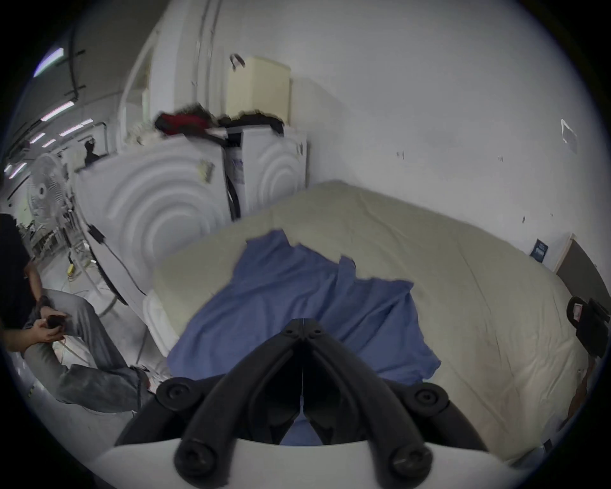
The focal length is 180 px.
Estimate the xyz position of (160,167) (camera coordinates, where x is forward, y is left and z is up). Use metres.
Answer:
(0.402, 0.449, 0.238)

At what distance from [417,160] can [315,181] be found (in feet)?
2.414

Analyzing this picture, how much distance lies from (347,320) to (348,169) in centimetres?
106.8

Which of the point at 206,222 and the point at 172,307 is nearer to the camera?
the point at 172,307

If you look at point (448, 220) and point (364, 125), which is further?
point (364, 125)

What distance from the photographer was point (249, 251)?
0.452 metres

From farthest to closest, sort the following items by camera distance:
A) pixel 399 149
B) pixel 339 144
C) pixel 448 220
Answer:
pixel 339 144, pixel 399 149, pixel 448 220

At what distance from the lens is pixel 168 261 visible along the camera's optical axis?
16.47 inches

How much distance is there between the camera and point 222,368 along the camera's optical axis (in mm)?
232

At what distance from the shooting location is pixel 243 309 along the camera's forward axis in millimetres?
327

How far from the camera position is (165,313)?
318 mm

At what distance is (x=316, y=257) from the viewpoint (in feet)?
1.517

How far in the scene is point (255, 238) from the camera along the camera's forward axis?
51.0cm

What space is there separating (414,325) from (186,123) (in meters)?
0.857

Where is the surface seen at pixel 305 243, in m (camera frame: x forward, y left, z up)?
(0.520, 0.003, 0.006)

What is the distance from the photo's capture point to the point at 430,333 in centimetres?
27.9

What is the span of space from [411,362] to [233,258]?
0.462 meters

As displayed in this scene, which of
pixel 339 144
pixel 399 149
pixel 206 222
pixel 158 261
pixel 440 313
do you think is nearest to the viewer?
pixel 440 313

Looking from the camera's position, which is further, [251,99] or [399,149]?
[399,149]

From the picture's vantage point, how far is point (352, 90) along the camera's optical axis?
0.837 m

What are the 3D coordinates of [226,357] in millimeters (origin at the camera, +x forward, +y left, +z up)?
(248, 134, -190)

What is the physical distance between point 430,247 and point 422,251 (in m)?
0.061

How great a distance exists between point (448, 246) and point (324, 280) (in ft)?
1.704
